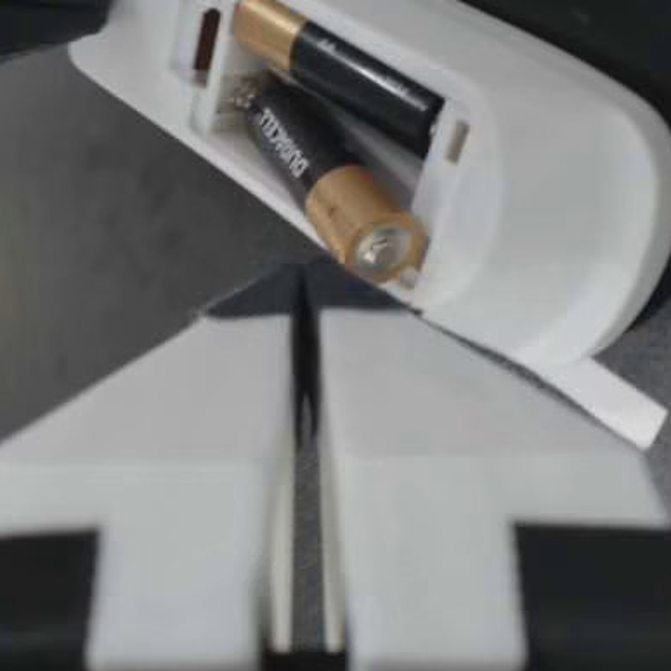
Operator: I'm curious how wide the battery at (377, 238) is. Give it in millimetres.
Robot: 13 millimetres
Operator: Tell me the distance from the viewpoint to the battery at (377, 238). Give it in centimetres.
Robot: 17.1 centimetres
